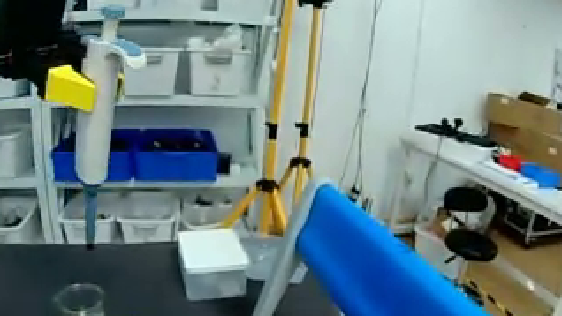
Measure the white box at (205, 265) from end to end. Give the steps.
True size ≈ 10.8 cm
Edges: (181, 267), (248, 262)
Apparent size = √((248 − 181)² + (267 − 262)²) = 67 px
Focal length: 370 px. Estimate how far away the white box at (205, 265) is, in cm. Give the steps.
Depth = focal length × true size ÷ apparent size = 370 × 10.8 ÷ 67 = 59.6 cm
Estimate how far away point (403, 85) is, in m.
2.625
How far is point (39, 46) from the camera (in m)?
0.257
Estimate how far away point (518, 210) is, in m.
2.739
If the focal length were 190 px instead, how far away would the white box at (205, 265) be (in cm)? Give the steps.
Depth = focal length × true size ÷ apparent size = 190 × 10.8 ÷ 67 = 30.6 cm
